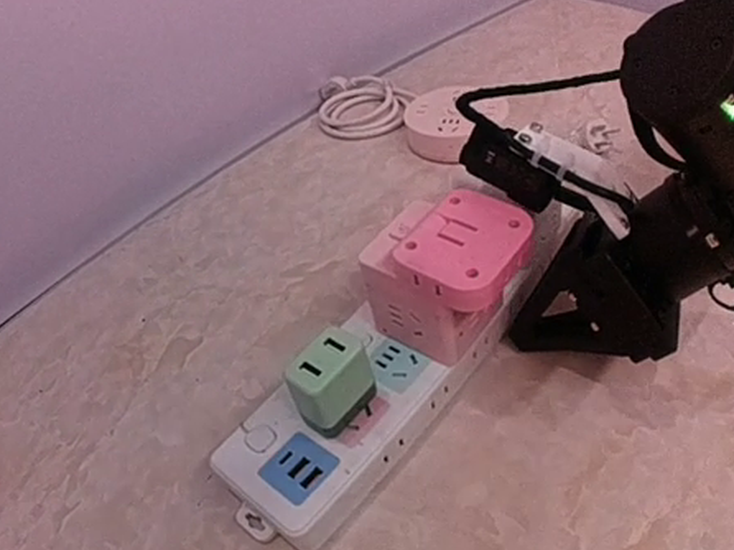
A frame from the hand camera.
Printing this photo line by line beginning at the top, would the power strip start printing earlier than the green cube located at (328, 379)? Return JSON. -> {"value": "no"}
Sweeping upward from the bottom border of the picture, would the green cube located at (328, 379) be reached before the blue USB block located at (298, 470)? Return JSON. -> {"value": "no"}
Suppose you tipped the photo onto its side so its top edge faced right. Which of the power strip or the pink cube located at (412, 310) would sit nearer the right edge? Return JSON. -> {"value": "the pink cube"}
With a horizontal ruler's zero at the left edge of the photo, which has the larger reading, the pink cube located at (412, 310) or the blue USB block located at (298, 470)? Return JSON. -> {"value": "the pink cube"}
